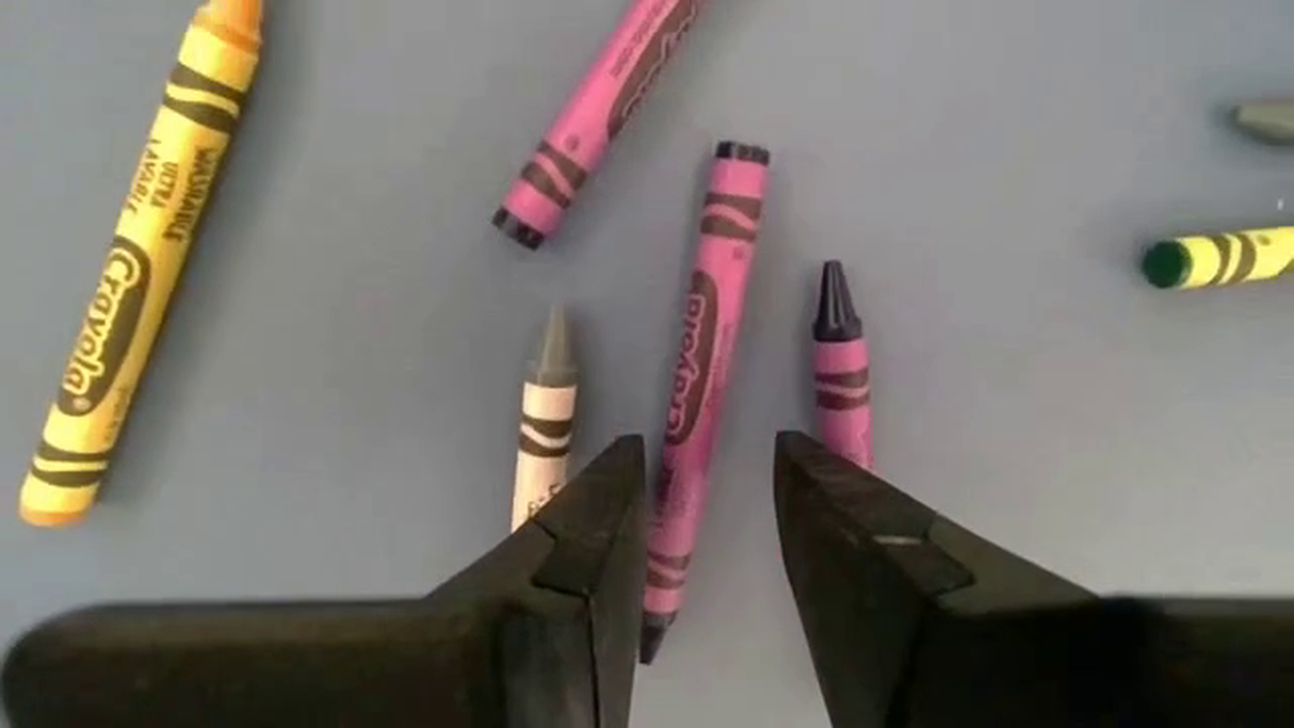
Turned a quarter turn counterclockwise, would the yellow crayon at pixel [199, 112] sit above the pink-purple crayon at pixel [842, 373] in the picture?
No

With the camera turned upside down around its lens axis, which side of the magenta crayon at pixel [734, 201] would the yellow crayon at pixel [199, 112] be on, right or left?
Right

